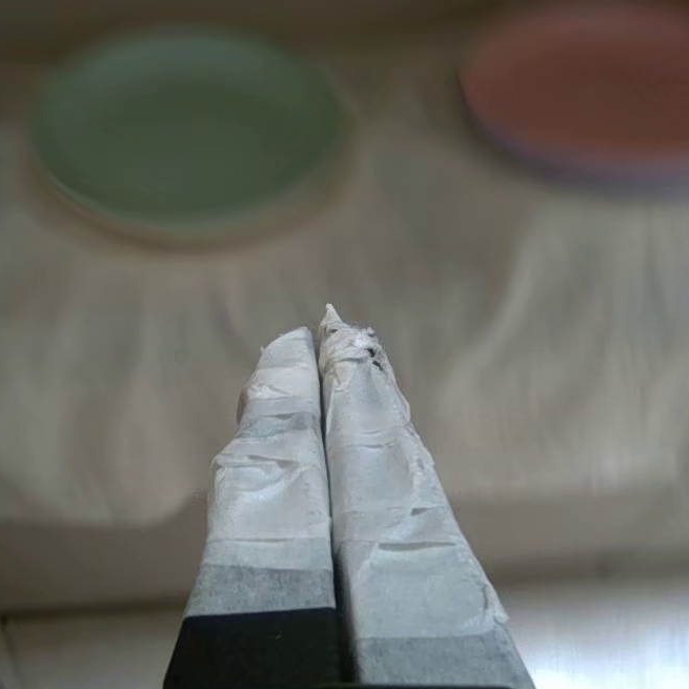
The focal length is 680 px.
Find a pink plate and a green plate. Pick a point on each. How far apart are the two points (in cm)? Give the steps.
Pink plate: pixel (621, 87), depth ≈ 46.3 cm
Green plate: pixel (186, 122), depth ≈ 45.4 cm
Gap in the image plane ≈ 29.8 cm
Depth gap = 46.3 − 45.4 = 0.9 cm
Straight-line distance = √(gap in the image plane² + depth gap²) = √(29.8² + 0.9²) = 29.8 cm
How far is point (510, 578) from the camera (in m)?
0.799
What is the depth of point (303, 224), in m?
0.384
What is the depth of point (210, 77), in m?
0.483
